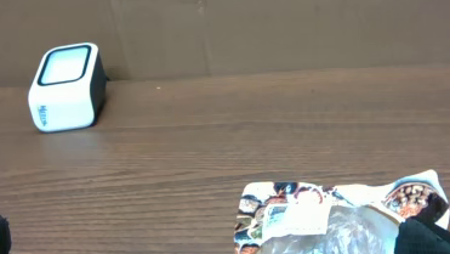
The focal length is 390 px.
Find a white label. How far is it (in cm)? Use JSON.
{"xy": [292, 219], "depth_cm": 27.8}
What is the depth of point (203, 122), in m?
0.524
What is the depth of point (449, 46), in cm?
56.4
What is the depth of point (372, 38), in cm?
58.1
